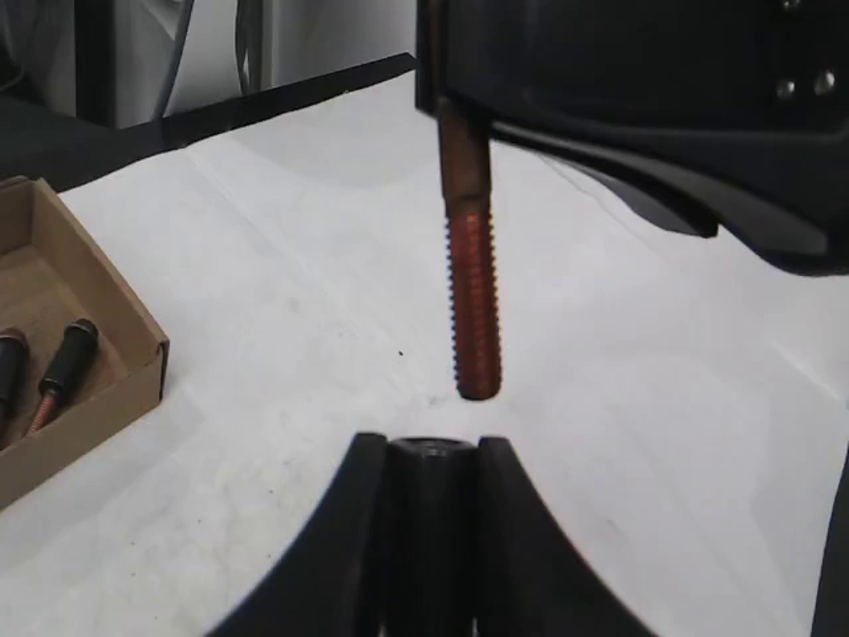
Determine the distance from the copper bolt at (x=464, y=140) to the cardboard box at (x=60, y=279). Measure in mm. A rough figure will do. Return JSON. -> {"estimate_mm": 362}
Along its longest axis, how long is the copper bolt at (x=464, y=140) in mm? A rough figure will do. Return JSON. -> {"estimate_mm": 45}
